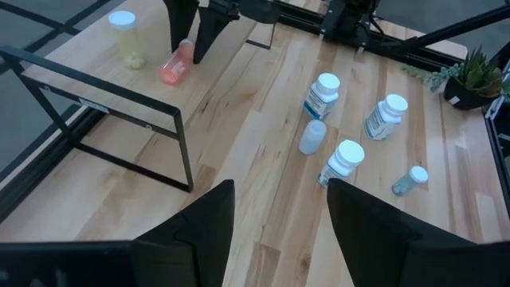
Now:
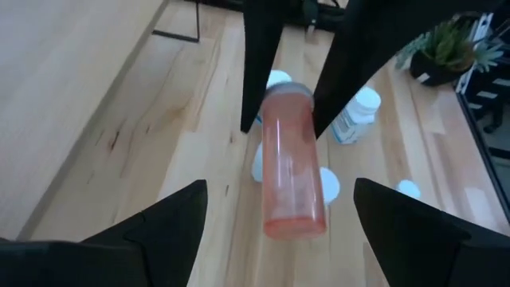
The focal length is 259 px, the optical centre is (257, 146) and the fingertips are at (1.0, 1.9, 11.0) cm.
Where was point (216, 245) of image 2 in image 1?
[267, 186]
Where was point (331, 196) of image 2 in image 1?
[357, 160]
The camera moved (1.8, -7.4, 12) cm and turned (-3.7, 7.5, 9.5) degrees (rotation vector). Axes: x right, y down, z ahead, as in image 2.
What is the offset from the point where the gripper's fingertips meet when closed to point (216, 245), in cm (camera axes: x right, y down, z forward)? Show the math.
Same point in image 1: (267, 186)
Lens distortion: small
Without the rotation = (267, 186) rotated by (3.7, -7.5, -9.5) degrees = (238, 170)
Parallax in y = 170 - 245 = -75 px
Pixels from centre = 170 - 146 = 24 px
Depth = (focal length * move down - pixels from centre * move ahead) / parallax = (259 * (-7.4) - 24 * 12) / (-75) = (-1916.6 - 288) / (-75) = -2204.6 / (-75) = 29.4 cm
Right of the camera = (x - centre x) * depth / focal length = (216 - 257) * 29.4 / 259 = -4.7 cm
Down from the camera = (y - centre y) * depth / focal length = (245 - 146) * 29.4 / 259 = 11.2 cm
From the fingertips = (right, down, depth) - fingertips = (-4.7, 11.2, 29.4) - (1.0, 1.9, 11.0) = (-5.7, 9.3, 18.4) cm
Is that point where the fingertips would close? no
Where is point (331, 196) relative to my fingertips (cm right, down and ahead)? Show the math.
Same point in image 1: (357, 160)
Lens distortion: small
Without the rotation = (357, 160) rotated by (3.7, -7.5, -9.5) degrees = (319, 130)
Parallax in y = 130 - 196 = -66 px
Pixels from centre = 130 - 146 = -16 px
Depth = (focal length * move down - pixels from centre * move ahead) / parallax = (259 * (-7.4) - (-16) * 12) / (-66) = (-1916.6 - (-192)) / (-66) = -1724.6 / (-66) = 26.1 cm
Right of the camera = (x - centre x) * depth / focal length = (331 - 257) * 26.1 / 259 = 7.5 cm
Down from the camera = (y - centre y) * depth / focal length = (196 - 146) * 26.1 / 259 = 5.0 cm
From the fingertips = (right, down, depth) - fingertips = (7.5, 5.0, 26.1) - (1.0, 1.9, 11.0) = (6.5, 3.1, 15.1) cm
Is that point where the fingertips would close? no
